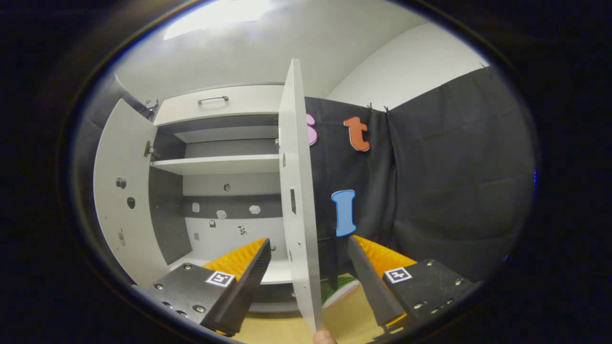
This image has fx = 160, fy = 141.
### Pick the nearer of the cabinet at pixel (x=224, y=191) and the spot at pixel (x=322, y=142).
the cabinet at pixel (x=224, y=191)

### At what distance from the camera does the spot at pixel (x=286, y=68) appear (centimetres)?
134.5 cm

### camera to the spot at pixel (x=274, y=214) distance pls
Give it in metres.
0.668 m

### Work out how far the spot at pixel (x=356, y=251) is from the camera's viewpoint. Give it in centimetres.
11.5 cm

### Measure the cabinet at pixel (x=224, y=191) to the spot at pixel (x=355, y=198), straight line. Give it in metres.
0.704 m

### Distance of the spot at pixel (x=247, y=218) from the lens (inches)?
24.9 in

